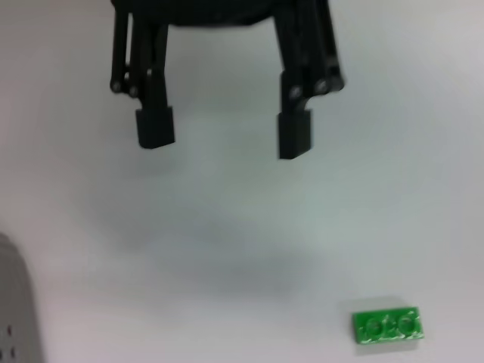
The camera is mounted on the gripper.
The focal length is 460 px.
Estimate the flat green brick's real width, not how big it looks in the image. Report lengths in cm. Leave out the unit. 1.6
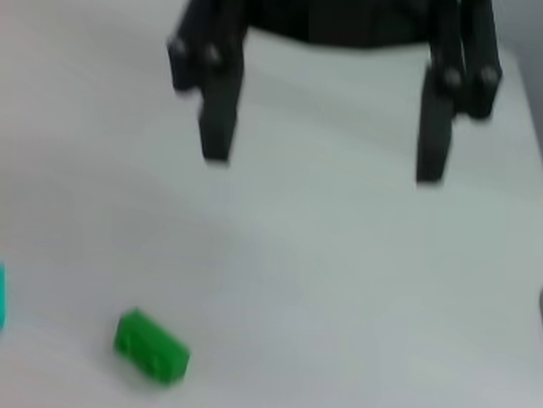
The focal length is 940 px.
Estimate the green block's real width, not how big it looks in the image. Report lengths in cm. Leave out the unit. 1.8
